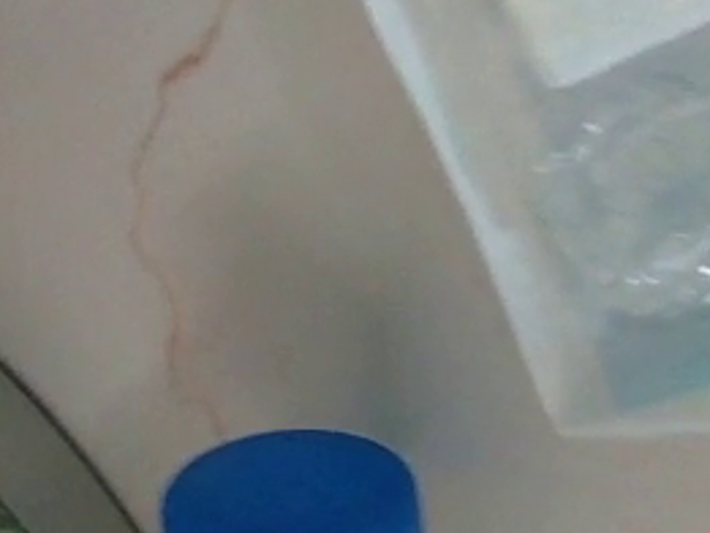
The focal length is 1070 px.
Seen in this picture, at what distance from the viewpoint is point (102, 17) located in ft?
0.454

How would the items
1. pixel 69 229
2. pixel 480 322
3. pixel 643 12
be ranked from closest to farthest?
pixel 643 12 < pixel 480 322 < pixel 69 229

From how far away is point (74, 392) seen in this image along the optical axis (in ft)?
0.541

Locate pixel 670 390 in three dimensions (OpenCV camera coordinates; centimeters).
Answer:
(3.6, 1.4, 12.0)

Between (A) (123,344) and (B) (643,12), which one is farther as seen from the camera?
(A) (123,344)

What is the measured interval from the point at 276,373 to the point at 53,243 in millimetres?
39

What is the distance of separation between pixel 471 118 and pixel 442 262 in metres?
0.020

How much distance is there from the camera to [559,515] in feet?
0.441

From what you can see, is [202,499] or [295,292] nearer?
[202,499]

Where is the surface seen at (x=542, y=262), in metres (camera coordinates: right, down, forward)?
(0.021, 0.000, 0.121)

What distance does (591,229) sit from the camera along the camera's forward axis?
116 mm

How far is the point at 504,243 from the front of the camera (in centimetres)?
12.2

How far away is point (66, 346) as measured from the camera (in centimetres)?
16.2

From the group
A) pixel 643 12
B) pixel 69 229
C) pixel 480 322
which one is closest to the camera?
pixel 643 12

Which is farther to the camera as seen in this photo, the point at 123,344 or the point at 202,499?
the point at 123,344

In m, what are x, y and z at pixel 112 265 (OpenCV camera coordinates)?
(-0.034, 0.000, 0.152)

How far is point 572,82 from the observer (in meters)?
0.110

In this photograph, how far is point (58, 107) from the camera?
0.147 m

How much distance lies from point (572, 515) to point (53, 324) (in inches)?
3.22

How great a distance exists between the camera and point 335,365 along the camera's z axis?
0.464 feet

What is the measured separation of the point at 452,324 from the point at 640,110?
0.036 meters

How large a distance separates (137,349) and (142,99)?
0.038 metres
